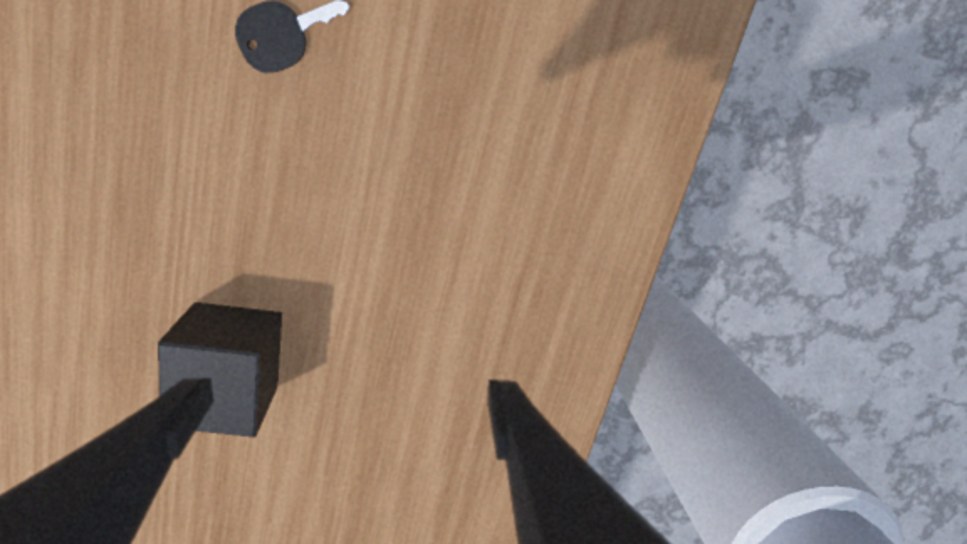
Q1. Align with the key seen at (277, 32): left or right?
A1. Left

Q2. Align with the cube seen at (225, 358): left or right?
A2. Left

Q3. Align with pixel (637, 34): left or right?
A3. Right

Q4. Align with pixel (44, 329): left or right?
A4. Left

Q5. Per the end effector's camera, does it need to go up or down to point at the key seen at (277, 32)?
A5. Up

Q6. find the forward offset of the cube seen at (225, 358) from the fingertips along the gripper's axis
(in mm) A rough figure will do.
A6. 102 millimetres

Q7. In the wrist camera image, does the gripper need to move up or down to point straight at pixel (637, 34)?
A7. Up

